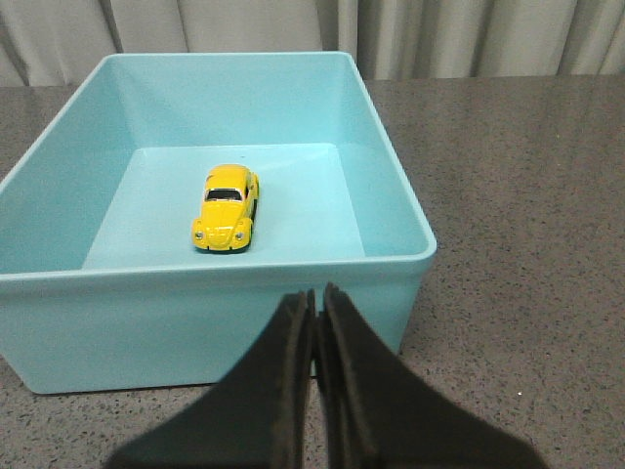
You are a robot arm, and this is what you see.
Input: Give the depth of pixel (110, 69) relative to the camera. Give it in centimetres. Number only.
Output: 47
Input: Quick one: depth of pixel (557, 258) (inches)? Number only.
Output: 16
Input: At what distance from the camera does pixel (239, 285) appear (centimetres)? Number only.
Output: 24
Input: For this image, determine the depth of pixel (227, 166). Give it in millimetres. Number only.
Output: 419
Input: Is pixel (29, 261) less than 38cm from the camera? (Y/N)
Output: Y
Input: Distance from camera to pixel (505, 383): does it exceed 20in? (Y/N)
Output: N
